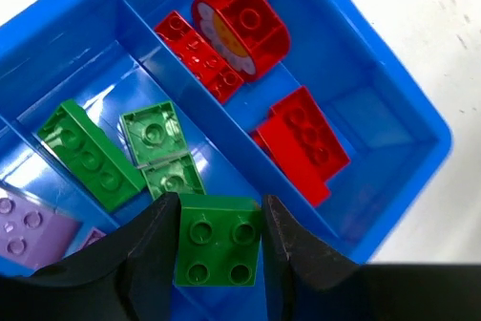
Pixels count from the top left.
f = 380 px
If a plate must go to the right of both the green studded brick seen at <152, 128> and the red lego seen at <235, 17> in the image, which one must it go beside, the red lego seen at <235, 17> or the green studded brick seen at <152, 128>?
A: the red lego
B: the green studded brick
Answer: A
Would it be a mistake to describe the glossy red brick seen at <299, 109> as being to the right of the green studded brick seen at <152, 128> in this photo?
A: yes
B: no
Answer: B
